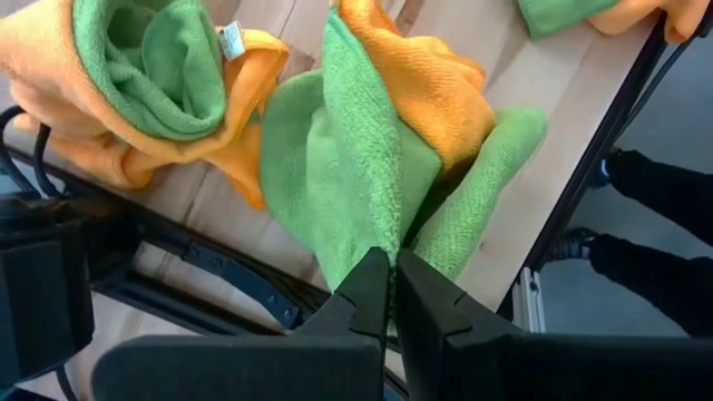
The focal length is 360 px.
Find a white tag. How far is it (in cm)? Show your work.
Position in the image: (228, 37)
Opposite edges: (228, 26), (234, 58)
Size in pixels = sqrt((234 - 228)**2 + (58 - 26)**2) = 33 px
Actual size ~ 2.2 cm
Distance = focal length * actual size / size in pixels = 360 * 2.2 / 33 = 24.0 cm
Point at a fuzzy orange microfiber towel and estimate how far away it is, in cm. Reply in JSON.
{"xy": [56, 93], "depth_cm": 21.0}
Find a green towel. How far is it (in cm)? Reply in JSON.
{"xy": [145, 39], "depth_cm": 23.1}
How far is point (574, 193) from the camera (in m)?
0.367
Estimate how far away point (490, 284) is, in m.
0.366
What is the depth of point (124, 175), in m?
0.288
